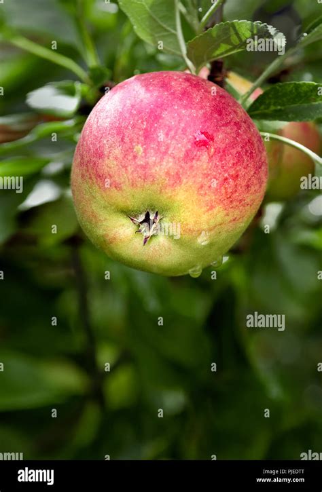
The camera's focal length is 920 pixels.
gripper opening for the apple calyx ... 12 mm
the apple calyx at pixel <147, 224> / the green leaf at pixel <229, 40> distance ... 78 mm
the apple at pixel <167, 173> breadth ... 72 mm
